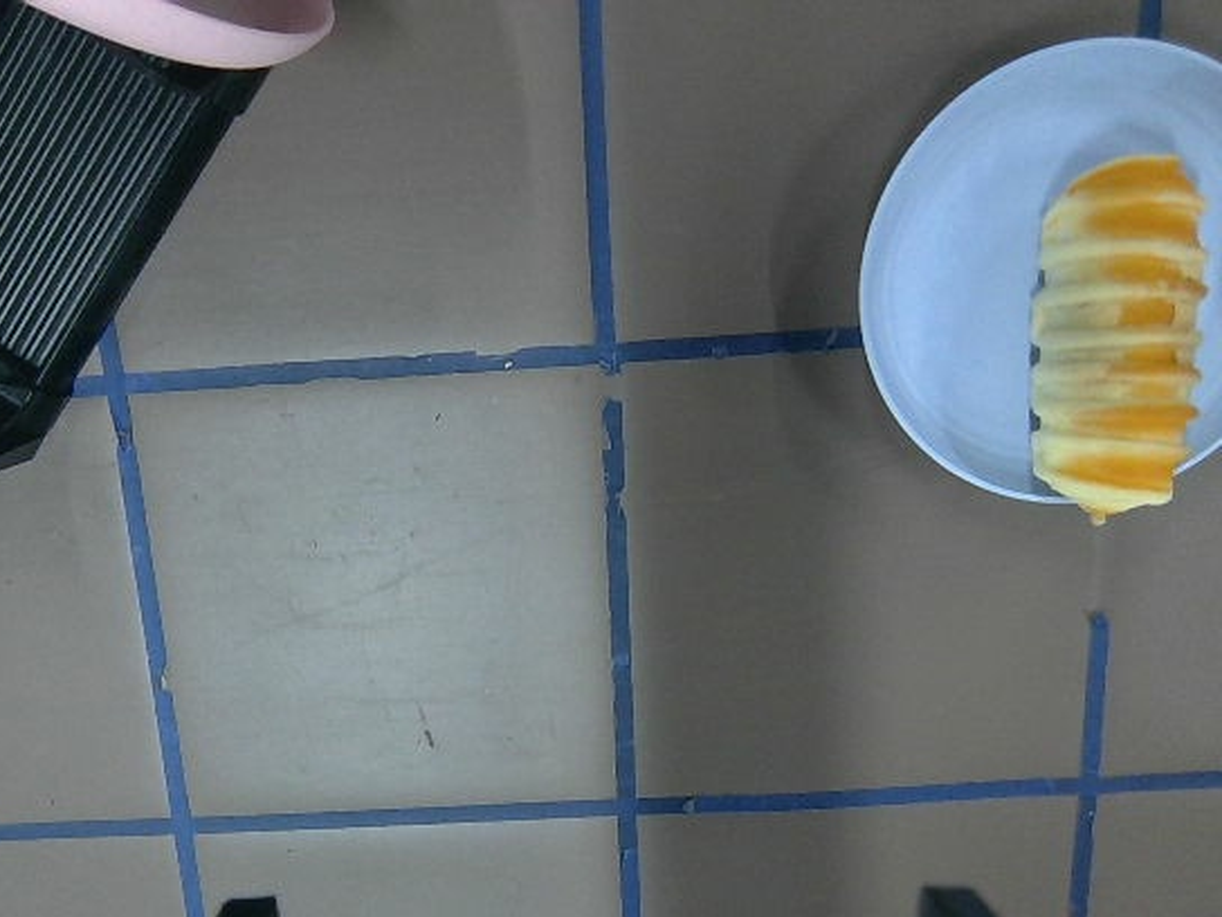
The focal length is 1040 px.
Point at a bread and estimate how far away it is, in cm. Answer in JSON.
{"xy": [1124, 338], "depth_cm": 43.6}
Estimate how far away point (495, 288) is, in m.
0.492
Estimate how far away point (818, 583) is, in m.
0.522
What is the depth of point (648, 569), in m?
0.523
